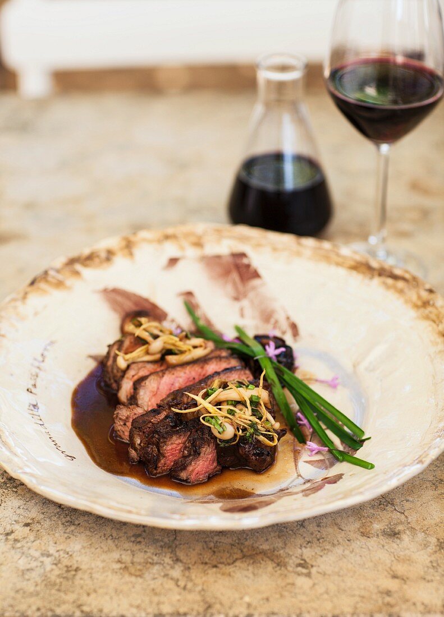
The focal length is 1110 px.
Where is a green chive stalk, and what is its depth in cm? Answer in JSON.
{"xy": [297, 392], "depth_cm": 68.8}
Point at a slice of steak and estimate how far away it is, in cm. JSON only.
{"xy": [165, 411], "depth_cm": 65.3}
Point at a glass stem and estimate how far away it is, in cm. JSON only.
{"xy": [381, 204], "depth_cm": 85.9}
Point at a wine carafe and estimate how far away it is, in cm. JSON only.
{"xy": [280, 156], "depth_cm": 86.1}
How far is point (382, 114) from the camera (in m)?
0.762
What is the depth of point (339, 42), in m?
0.788
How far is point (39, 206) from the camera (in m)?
0.977
